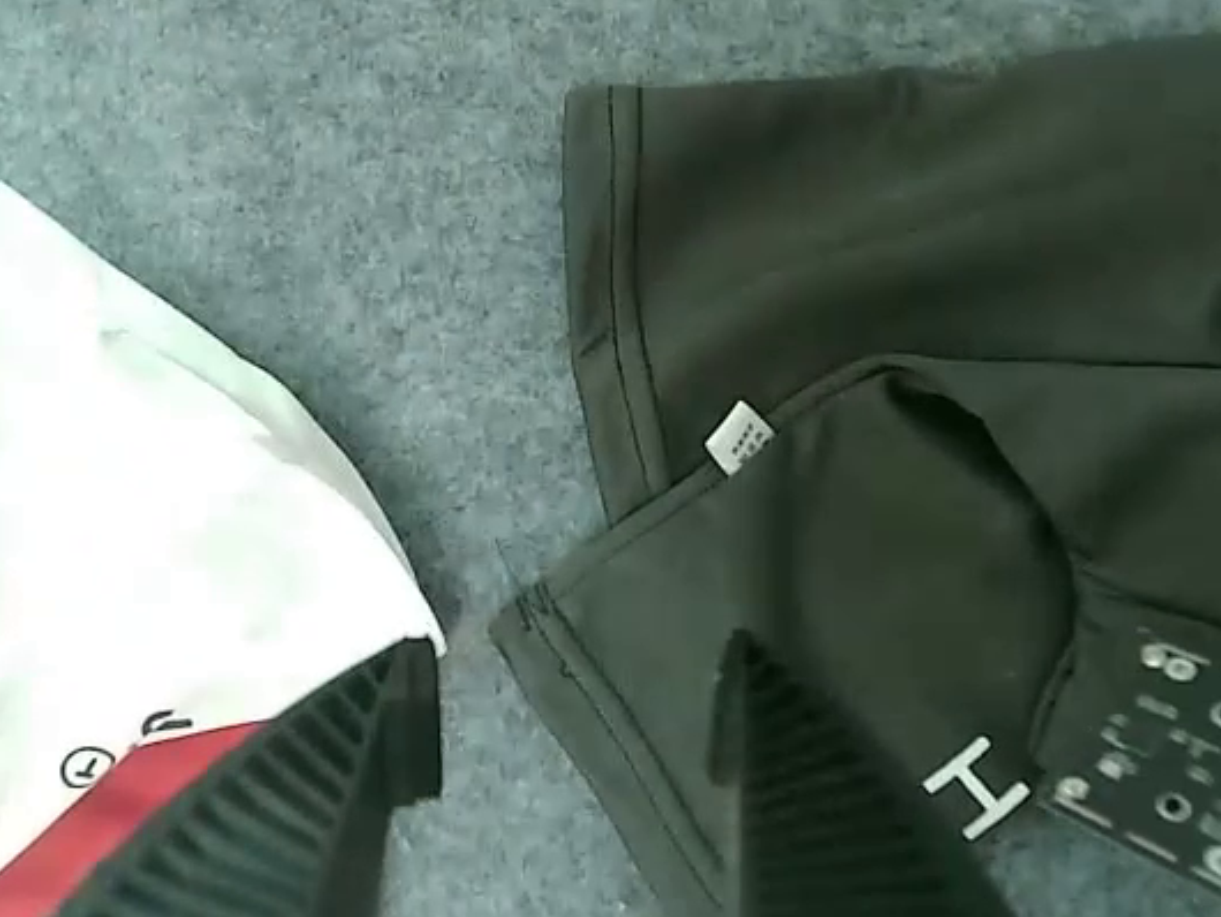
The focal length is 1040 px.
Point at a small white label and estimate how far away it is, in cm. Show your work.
Location: (745, 434)
Endpoints: (715, 460), (759, 416)
Apparent size = sqrt((759 - 715)^2 + (460 - 416)^2) = 62 px
True size: about 1.5 cm
Depth = focal length * true size / apparent size = 1040 * 1.5 / 62 = 25.2 cm
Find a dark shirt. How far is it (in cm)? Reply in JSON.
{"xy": [871, 196], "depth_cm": 25.8}
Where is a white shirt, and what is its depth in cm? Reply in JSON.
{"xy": [67, 540], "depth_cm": 22.6}
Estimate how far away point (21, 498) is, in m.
0.229
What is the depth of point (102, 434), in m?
0.229
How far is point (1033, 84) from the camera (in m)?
0.256
